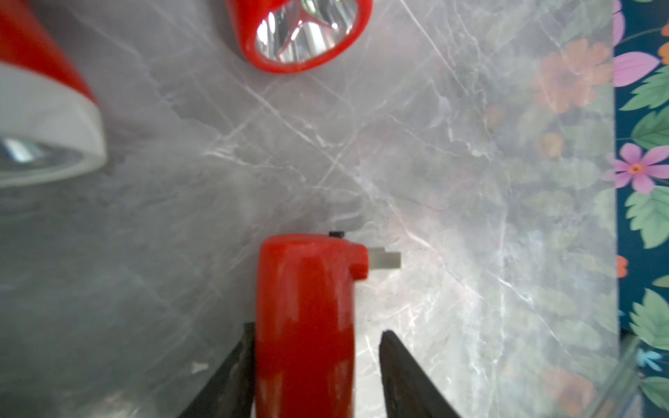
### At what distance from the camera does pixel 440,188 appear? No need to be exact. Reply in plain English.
Seen from the camera, pixel 440,188 lies at a depth of 6 inches.

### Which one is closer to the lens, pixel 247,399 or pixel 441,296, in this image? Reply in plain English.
For pixel 247,399 versus pixel 441,296, closer to the camera is pixel 247,399.

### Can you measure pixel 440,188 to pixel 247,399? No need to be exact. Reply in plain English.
The Euclidean distance from pixel 440,188 to pixel 247,399 measures 5 inches.

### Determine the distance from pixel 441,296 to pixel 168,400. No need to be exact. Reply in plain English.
The direct distance between pixel 441,296 and pixel 168,400 works out to 6 inches.

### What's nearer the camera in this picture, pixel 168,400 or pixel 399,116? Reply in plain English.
Of pixel 168,400 and pixel 399,116, the camera is closer to pixel 168,400.

